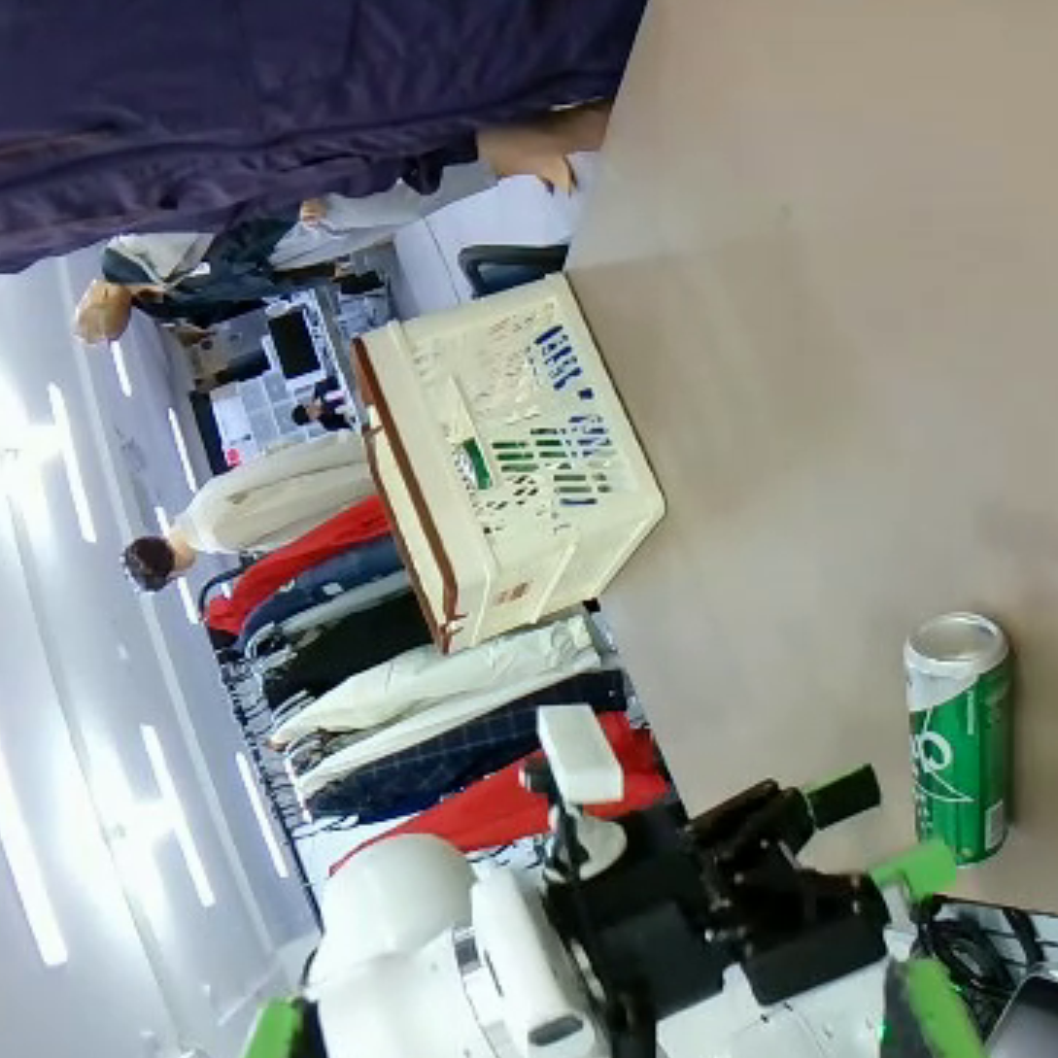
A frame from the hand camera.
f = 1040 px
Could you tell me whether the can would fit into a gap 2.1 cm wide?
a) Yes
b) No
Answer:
b
